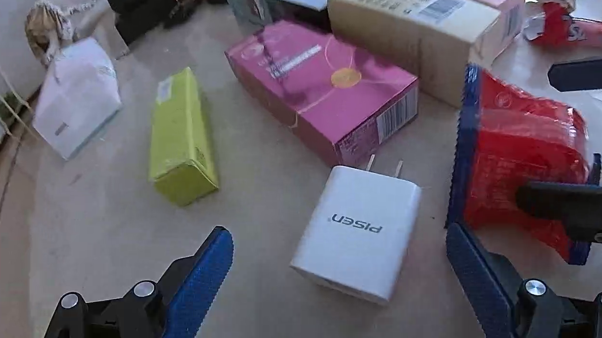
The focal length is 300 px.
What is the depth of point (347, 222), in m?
0.100
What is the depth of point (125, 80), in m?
0.264
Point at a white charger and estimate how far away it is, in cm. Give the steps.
Pixel: (358, 232)
Edges: (311, 215), (407, 247)
Size in pixels = √((407 - 311)² + (247 - 215)²) = 101 px
Actual size ≈ 3.5 cm
Depth = focal length · actual size / size in pixels = 300 · 3.5 / 101 = 10.4 cm
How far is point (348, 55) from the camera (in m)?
0.155
